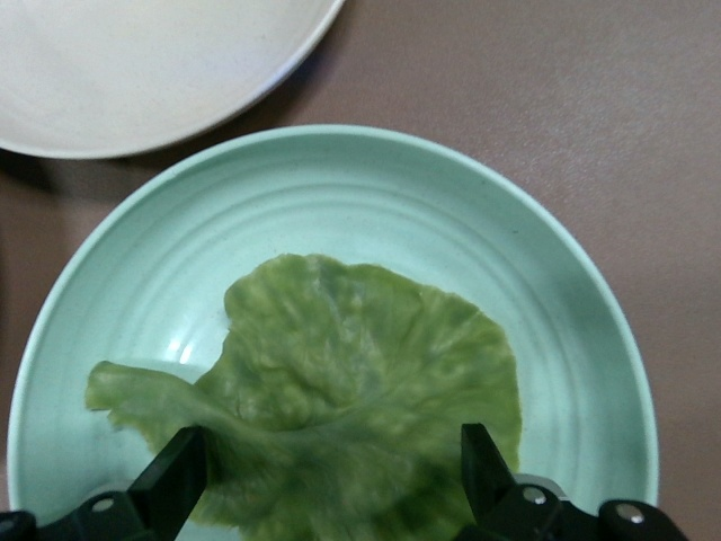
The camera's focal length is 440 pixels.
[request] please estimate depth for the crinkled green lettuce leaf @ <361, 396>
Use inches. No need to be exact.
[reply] about 6 inches
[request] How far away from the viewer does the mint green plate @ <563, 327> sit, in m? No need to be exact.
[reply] about 0.14 metres
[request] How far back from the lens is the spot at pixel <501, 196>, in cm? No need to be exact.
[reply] about 14 centimetres
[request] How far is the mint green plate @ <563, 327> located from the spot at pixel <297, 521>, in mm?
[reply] about 107 millimetres
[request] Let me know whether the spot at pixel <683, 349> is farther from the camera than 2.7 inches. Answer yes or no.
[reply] yes
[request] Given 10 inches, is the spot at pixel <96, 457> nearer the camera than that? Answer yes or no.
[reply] yes
